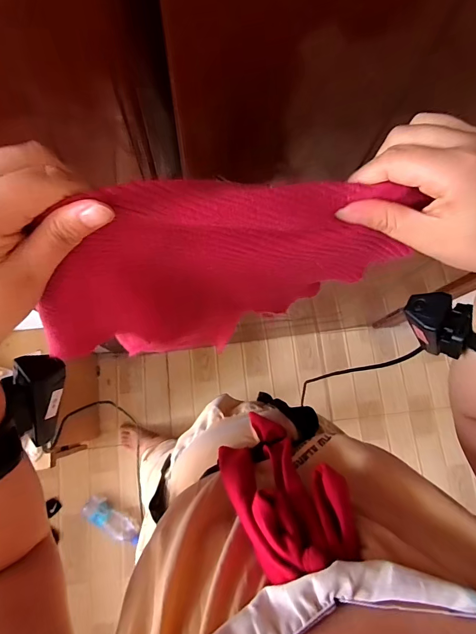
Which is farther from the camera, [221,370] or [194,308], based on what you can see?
[221,370]

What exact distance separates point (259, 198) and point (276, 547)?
0.201m

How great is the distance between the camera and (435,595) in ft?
0.580

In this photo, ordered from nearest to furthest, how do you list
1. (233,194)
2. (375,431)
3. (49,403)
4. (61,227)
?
1. (61,227)
2. (233,194)
3. (49,403)
4. (375,431)

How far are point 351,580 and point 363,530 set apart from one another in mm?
43

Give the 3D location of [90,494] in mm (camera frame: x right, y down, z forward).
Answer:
(-507, 611, 1251)

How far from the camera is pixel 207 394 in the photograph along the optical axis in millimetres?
1338

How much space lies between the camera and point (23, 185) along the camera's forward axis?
0.542 feet

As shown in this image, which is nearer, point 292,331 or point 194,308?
point 194,308

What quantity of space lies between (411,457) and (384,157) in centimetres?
131.0

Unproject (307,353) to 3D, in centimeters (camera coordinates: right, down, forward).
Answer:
(26.8, 13.9, 139.3)

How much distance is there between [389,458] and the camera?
302 mm

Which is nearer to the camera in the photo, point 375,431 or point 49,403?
point 49,403

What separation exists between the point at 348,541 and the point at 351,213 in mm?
197

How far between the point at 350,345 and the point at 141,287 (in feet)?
4.113

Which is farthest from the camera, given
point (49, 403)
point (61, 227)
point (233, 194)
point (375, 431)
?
point (375, 431)

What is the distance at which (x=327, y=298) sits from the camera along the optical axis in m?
1.411

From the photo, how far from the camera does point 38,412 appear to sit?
0.880ft

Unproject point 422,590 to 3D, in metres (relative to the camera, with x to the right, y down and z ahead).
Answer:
(0.091, 0.135, 0.179)

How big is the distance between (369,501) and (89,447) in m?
1.210

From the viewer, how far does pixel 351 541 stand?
0.700 ft

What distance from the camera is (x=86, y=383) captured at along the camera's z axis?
1.276 metres
